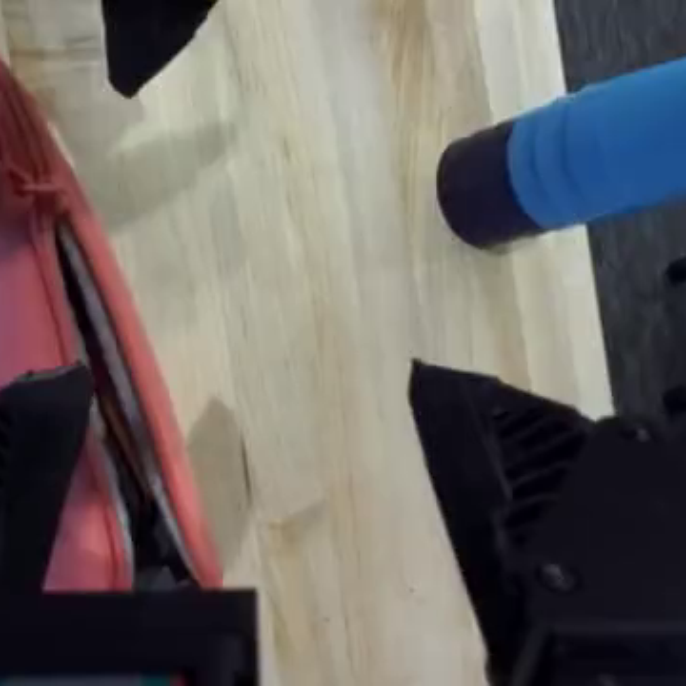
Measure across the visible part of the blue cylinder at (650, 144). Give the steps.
Actual size ≈ 6.6 cm
Opposite edges: (630, 74), (666, 200)
Size in the image = √((666 − 630)² + (200 − 74)²) = 131 px
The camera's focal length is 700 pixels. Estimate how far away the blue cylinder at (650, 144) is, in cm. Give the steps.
Depth = focal length × actual size / size in the image = 700 × 6.6 / 131 = 35.3 cm
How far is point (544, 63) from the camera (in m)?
0.506
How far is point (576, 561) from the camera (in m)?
0.111
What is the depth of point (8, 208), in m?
0.226
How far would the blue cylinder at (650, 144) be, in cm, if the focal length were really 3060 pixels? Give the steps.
Depth = focal length × actual size / size in the image = 3060 × 6.6 / 131 = 154.2 cm
